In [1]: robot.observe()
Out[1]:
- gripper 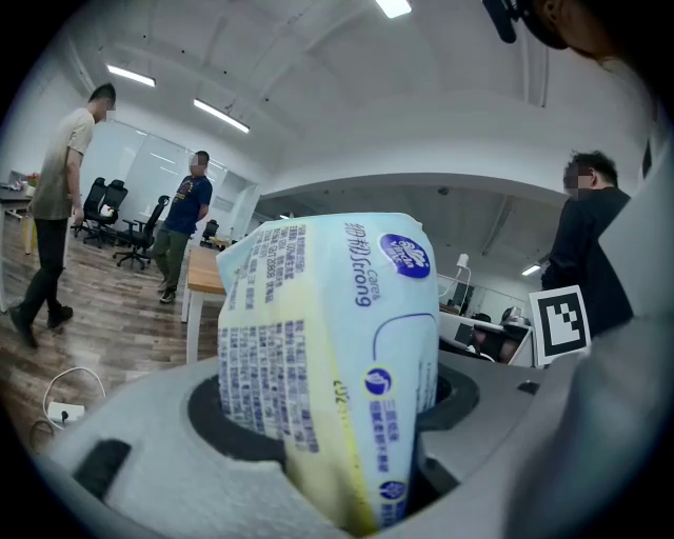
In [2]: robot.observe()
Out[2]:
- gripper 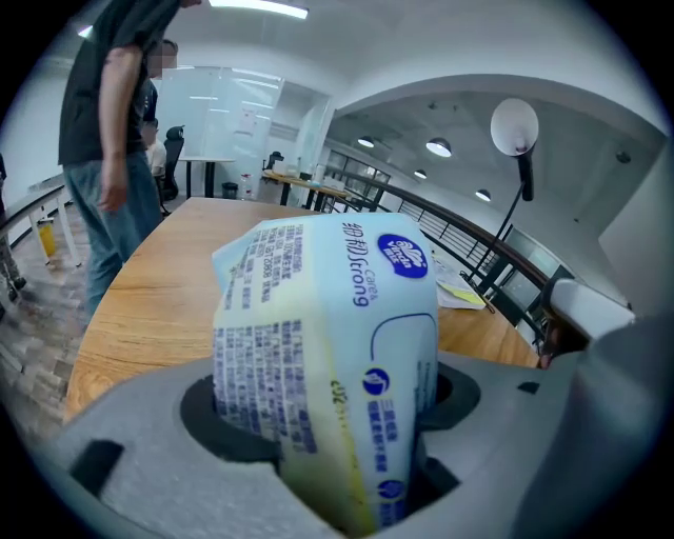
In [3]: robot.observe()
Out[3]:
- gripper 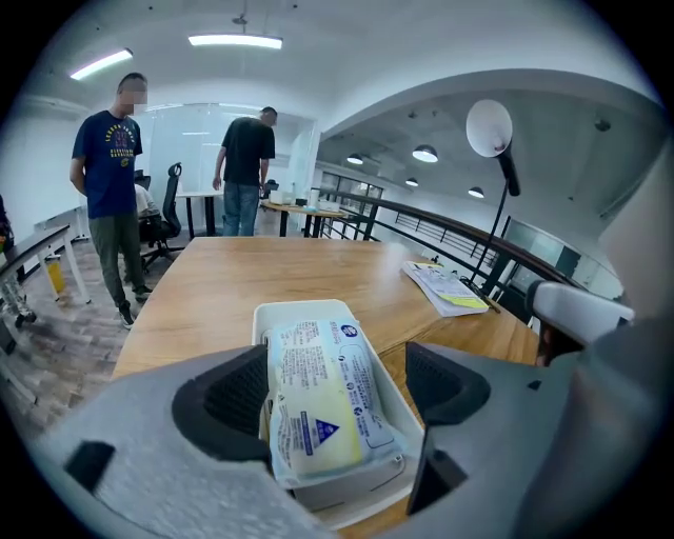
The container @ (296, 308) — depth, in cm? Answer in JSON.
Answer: {"value_cm": 21}
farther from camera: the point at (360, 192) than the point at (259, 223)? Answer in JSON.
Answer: {"value": true}
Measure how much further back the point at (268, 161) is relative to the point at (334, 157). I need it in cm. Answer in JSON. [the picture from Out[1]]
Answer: {"value_cm": 144}
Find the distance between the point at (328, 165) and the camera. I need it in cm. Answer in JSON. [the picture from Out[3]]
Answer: {"value_cm": 525}
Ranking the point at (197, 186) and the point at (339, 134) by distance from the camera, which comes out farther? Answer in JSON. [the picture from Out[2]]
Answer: {"value": "point at (339, 134)"}
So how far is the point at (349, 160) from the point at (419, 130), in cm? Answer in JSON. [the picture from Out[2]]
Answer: {"value_cm": 299}
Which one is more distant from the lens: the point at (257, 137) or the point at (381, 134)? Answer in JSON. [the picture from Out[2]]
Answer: {"value": "point at (381, 134)"}
